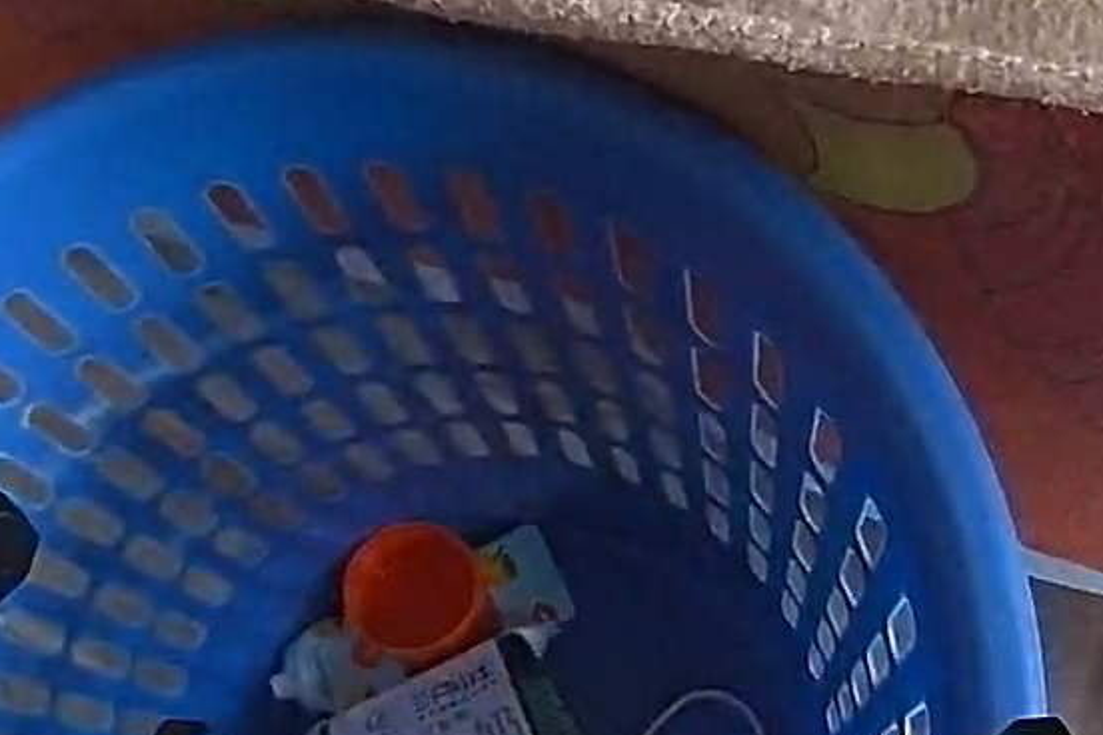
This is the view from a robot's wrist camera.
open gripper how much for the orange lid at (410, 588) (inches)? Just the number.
2.0

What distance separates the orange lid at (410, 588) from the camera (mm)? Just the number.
405

